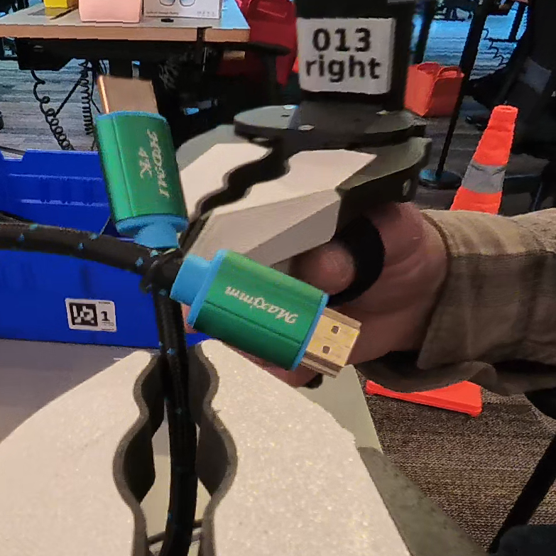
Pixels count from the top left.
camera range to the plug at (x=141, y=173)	136mm
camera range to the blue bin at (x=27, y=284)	431mm
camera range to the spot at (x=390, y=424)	1505mm
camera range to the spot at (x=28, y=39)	1793mm
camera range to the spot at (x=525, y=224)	374mm
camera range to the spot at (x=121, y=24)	1756mm
